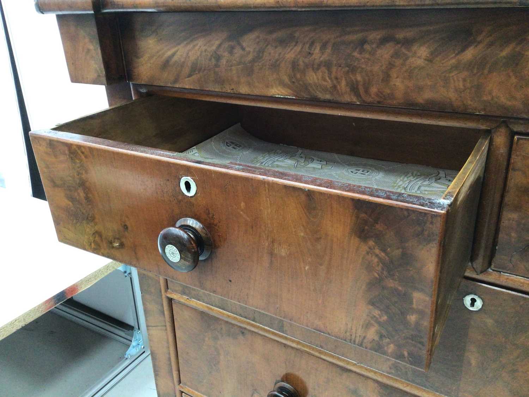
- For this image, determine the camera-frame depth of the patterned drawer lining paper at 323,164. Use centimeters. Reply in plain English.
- That's 110.7 centimetres.
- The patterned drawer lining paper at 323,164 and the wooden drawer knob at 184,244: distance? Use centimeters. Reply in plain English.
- Close to 34.2 centimetres.
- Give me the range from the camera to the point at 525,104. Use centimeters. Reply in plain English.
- 79.8 centimetres from the camera.
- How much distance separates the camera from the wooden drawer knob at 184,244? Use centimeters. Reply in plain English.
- About 83.8 centimetres from the camera.
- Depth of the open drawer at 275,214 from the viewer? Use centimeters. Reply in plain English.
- I'd estimate 78.4 centimetres.
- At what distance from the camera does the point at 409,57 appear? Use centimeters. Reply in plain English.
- That's 84.2 centimetres.
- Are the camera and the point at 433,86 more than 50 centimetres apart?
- Yes.
